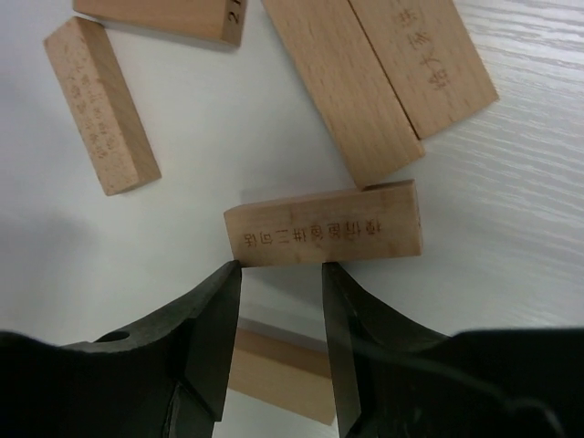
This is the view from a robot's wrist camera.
Operator: After rotating the image 180 degrees, does the light-tan wood block at pixel (426,52) appear to the left of the long block at pixel (217,20)?
Robot: yes
Operator: Seen from the camera, does reaching the long block at pixel (217,20) from its right put the hand between the light-tan wood block at pixel (426,52) and the long block at pixel (217,20)?
Robot: yes
